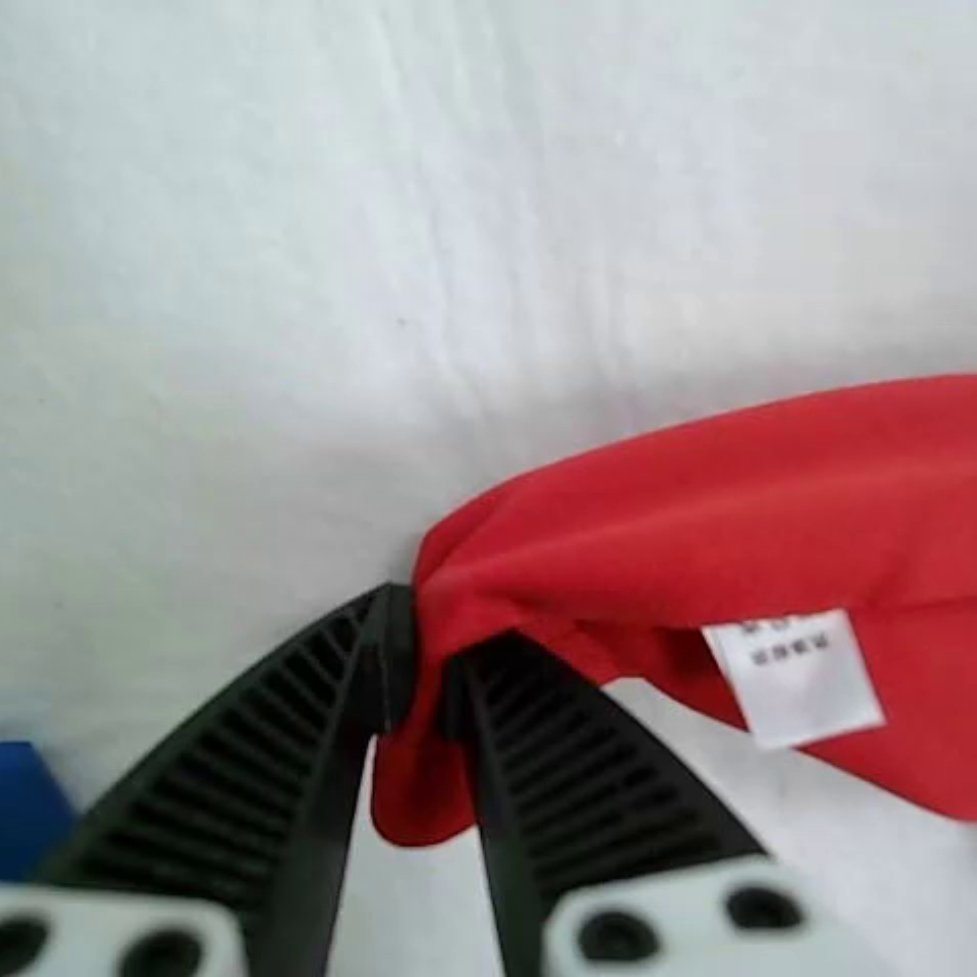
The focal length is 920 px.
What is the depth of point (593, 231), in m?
0.130
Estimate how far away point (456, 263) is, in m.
0.134
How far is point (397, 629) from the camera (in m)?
0.127
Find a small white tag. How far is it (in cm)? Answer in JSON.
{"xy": [792, 670], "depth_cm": 12.8}
